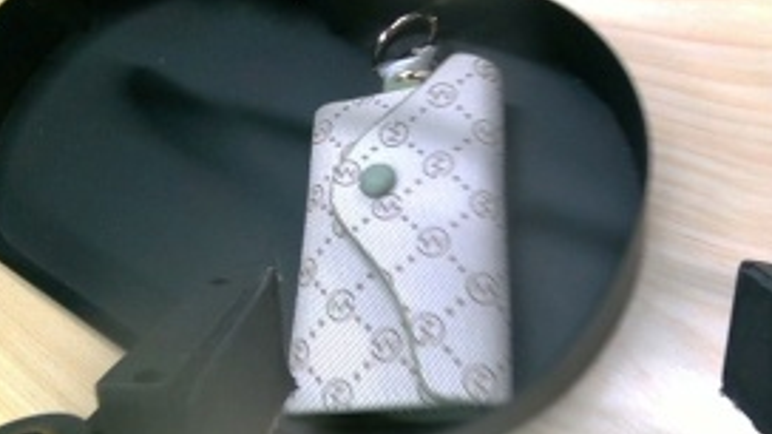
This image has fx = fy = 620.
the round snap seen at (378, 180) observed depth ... 17.2 centimetres
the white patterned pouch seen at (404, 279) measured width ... 5.7 centimetres
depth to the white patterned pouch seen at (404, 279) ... 16.2 centimetres
